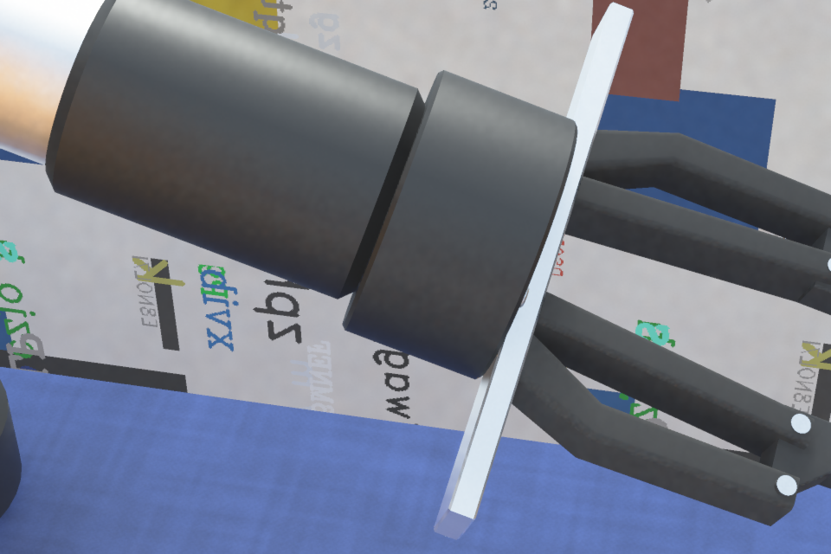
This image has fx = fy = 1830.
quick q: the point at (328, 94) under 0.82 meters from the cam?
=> Yes
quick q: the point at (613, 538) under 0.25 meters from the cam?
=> No
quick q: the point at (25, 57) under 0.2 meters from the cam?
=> No
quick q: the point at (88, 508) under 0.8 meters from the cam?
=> Yes
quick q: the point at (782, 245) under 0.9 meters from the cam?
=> Yes
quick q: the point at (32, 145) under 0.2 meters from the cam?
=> No
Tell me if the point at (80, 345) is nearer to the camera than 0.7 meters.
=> No
